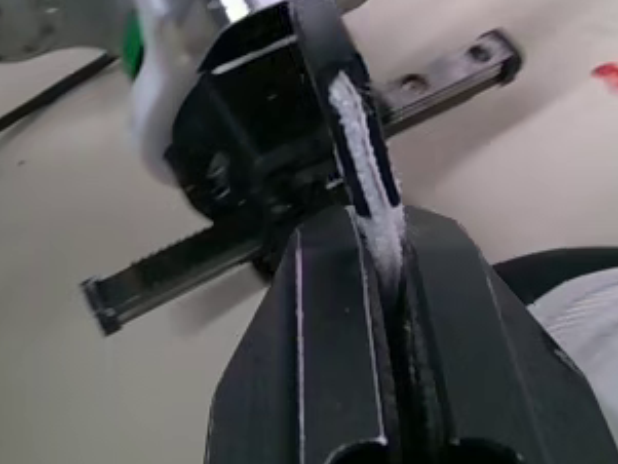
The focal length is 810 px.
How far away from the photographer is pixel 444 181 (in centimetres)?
25.5

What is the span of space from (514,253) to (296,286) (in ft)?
0.543

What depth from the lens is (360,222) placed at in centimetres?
8.8

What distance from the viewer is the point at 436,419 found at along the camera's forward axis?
0.217 ft

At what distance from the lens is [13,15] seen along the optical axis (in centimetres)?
22.8

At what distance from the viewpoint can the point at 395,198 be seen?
8.9 cm

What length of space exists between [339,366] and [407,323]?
0.036ft

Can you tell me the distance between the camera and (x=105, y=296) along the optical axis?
0.200 metres

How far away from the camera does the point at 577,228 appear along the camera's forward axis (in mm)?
230

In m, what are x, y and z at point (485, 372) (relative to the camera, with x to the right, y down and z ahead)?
(0.015, 0.012, 0.068)

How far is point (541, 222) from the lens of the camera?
23.5 centimetres

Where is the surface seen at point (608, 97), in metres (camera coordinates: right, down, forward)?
(0.095, -0.043, 0.253)

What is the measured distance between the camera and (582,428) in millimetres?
66

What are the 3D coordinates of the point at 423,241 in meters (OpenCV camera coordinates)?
(0.012, 0.001, 0.083)
